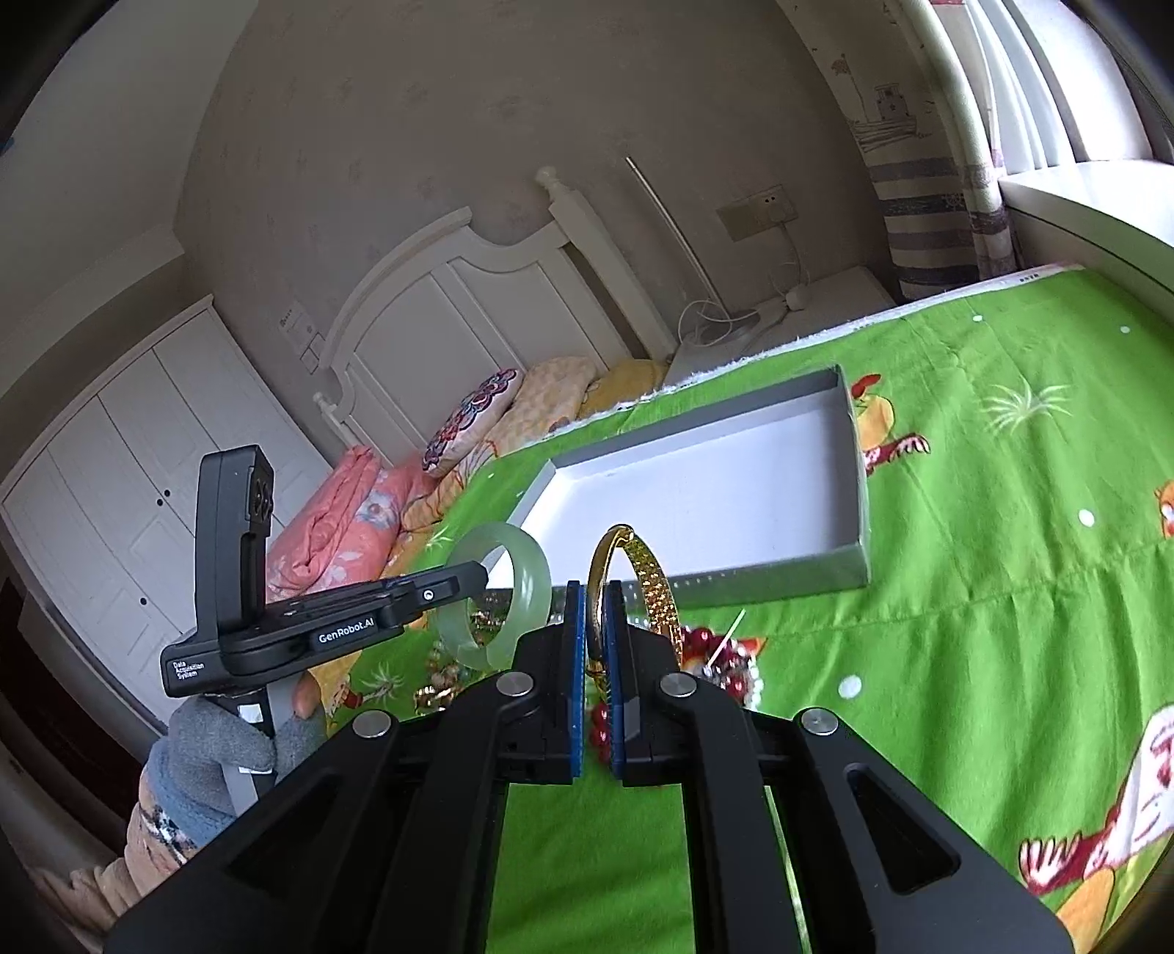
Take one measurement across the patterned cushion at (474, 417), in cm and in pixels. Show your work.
Physical span: about 37.2 cm
Endpoints: (425, 472), (517, 369)
Span in pixels = sqrt((517 - 425)^2 + (472 - 369)^2) = 138 px
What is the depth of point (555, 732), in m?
0.070
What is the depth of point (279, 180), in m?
1.115
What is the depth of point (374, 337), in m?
1.421
